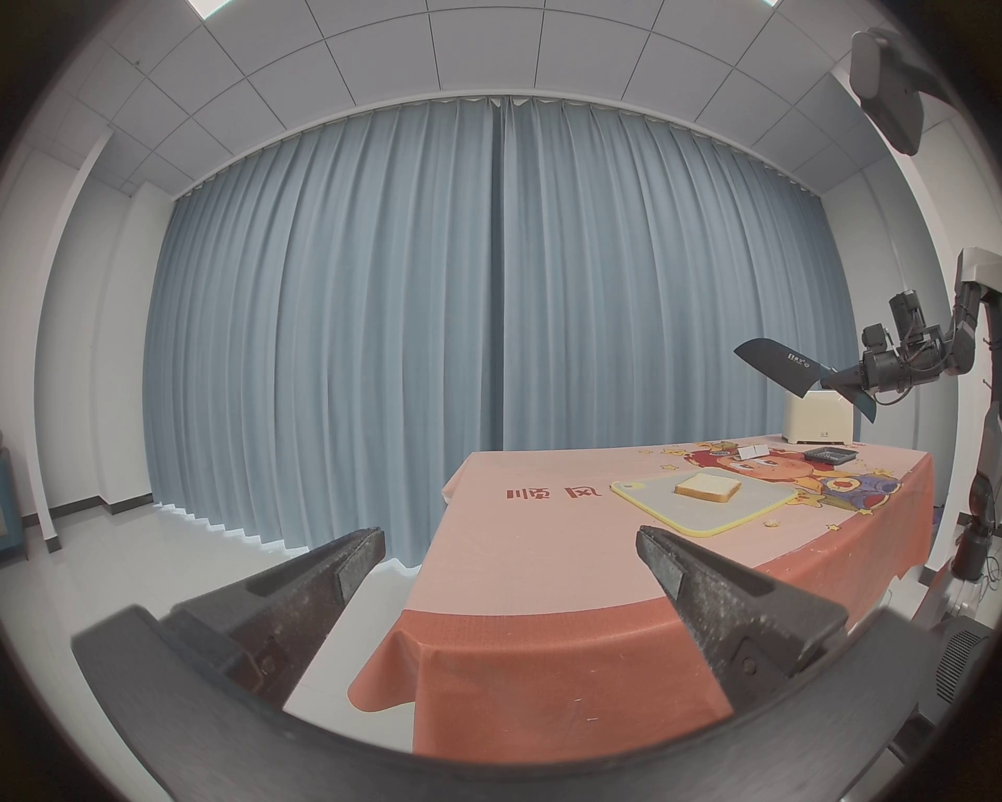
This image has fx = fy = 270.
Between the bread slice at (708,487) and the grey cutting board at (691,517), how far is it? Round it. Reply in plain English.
Roughly 0.09 m in a straight line.
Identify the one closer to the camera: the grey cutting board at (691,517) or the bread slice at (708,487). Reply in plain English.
The grey cutting board sits closer.
